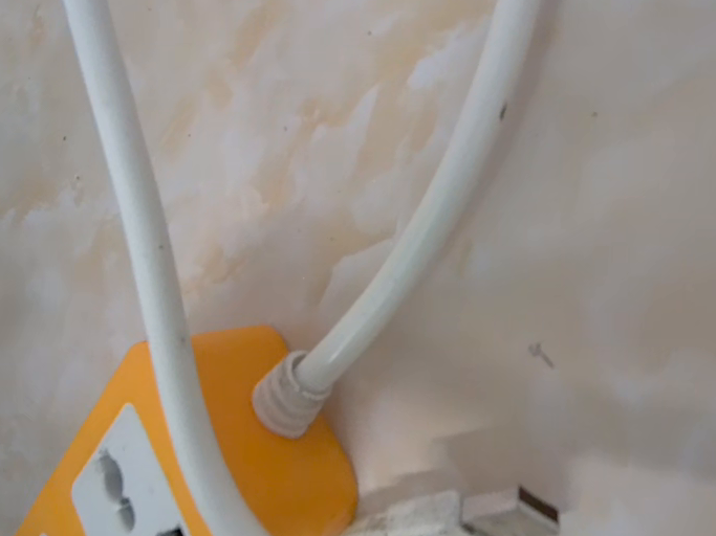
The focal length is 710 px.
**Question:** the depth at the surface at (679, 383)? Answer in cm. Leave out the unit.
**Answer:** 10.3

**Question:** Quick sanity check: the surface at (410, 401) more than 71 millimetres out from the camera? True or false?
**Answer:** true

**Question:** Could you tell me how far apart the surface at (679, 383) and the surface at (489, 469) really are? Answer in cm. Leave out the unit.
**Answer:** 3.9

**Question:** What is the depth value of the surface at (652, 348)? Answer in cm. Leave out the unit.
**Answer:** 10.6

